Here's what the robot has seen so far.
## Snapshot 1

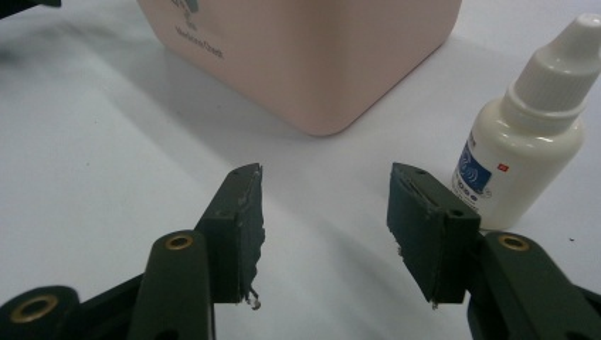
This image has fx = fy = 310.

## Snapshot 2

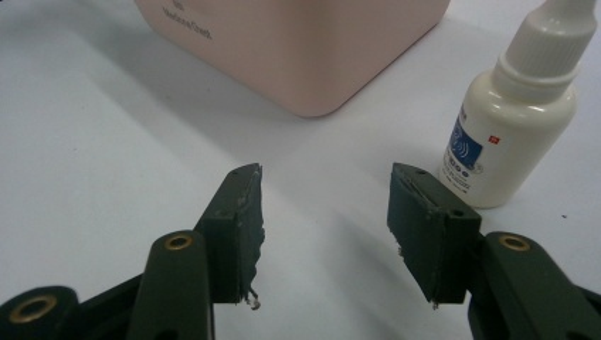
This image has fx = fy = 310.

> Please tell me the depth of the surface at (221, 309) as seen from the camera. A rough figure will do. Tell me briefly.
Roughly 118 mm from the viewpoint.
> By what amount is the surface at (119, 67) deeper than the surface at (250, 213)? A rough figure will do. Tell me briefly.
Looks like 162 mm.
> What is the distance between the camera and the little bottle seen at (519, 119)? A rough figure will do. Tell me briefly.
The camera is 92 mm from the little bottle seen at (519, 119).
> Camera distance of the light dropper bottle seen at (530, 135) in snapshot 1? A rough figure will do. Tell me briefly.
About 94 mm.
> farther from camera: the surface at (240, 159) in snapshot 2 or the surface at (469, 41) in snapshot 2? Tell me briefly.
Probably the surface at (469, 41) in snapshot 2.
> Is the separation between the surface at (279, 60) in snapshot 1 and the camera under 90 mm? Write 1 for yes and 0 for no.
0
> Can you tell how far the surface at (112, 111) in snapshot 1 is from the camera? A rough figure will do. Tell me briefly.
That's 228 mm.
